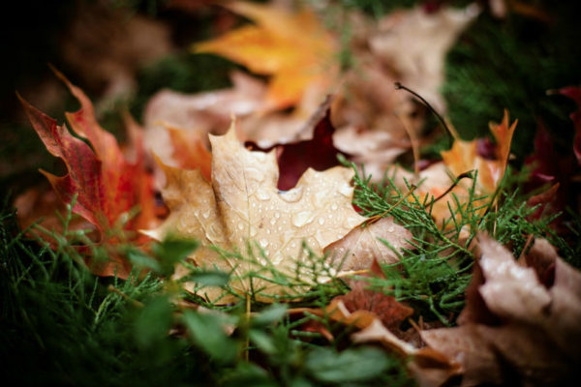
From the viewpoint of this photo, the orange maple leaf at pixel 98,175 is 19.5 centimeters away.
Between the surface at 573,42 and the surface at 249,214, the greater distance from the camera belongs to the surface at 573,42.
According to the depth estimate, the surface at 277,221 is 18.0 centimeters from the camera.
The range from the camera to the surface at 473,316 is 15.3 centimeters.
